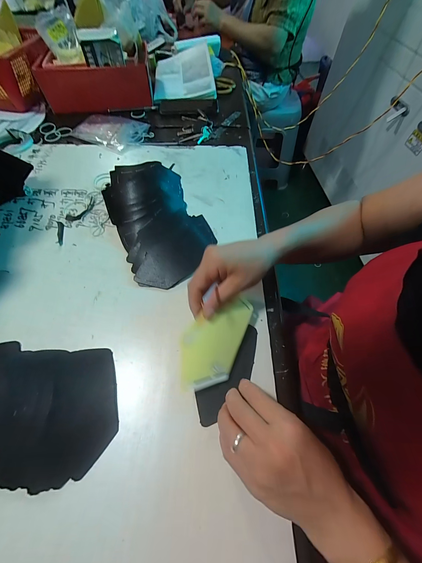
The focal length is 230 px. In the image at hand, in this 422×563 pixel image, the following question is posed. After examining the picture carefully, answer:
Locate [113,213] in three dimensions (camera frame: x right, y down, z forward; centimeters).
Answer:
(-18.0, -12.5, 41.7)

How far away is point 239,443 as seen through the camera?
0.21 m

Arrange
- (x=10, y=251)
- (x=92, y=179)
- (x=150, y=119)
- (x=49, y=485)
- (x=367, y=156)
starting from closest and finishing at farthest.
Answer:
(x=49, y=485), (x=10, y=251), (x=92, y=179), (x=150, y=119), (x=367, y=156)

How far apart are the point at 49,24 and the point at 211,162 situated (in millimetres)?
563

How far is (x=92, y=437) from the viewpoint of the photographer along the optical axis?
254mm

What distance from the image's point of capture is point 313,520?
0.19 meters

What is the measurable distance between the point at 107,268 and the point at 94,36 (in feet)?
1.94

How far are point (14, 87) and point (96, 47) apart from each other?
23.3 cm

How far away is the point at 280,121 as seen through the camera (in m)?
1.27

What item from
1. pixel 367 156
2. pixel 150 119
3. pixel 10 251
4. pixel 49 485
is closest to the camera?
pixel 49 485

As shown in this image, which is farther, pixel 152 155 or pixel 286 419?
pixel 152 155

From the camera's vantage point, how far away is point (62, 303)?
0.34m

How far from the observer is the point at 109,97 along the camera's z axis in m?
0.60

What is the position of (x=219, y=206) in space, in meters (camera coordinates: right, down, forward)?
(0.016, -0.147, 0.444)

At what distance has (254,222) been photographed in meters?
0.43

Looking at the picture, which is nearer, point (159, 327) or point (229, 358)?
point (229, 358)

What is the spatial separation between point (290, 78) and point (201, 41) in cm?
66.3

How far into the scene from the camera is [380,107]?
1.18 m

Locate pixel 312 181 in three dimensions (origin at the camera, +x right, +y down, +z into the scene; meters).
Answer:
(0.730, -0.721, 1.623)

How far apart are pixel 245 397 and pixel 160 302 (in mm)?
180

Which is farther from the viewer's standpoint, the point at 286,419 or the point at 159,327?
the point at 159,327

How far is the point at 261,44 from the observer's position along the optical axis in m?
0.94

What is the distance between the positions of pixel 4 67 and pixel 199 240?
2.091 feet
